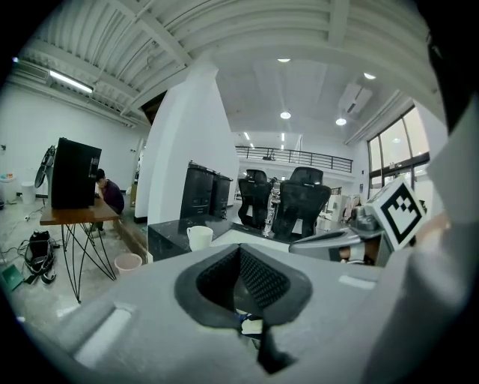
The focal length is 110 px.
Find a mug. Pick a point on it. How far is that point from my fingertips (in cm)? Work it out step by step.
Where the fingertips would meet: at (247, 242), depth ≈ 11.0 cm
Mug: at (200, 237), depth ≈ 34.1 cm
Ahead = object depth - fingertip depth = 34.1 - 11.0 = 23.1 cm
Right of the fingertips ≈ -13.6 cm
Down from the fingertips ≈ 10.0 cm
Distance = sqrt(ahead^2 + right^2 + down^2) = sqrt(23.1^2 + (-13.6)^2 + 10.0^2) = 28.6 cm
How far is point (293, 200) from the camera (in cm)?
106.6
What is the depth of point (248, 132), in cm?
729.3
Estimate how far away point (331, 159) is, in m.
5.650
